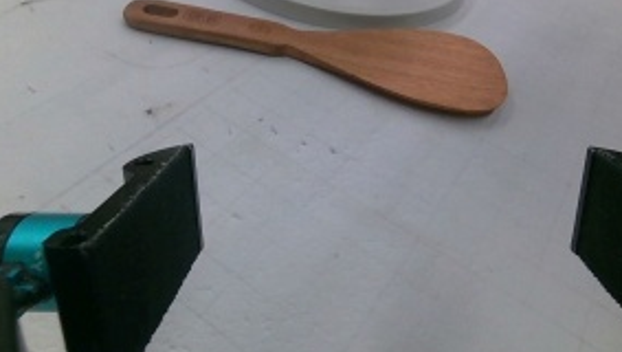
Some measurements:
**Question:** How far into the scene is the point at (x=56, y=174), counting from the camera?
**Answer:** 20.2 centimetres

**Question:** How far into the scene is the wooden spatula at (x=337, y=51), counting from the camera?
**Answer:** 27.1 centimetres

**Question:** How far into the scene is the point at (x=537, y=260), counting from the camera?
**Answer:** 20.1 centimetres

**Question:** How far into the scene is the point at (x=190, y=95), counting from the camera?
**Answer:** 24.2 centimetres

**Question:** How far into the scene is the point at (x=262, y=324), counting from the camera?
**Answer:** 17.1 centimetres

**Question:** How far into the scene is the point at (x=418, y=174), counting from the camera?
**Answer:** 22.5 centimetres

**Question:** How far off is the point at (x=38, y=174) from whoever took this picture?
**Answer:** 20.1 centimetres

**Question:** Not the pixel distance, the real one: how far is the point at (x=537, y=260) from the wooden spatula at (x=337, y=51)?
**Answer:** 15.2 centimetres

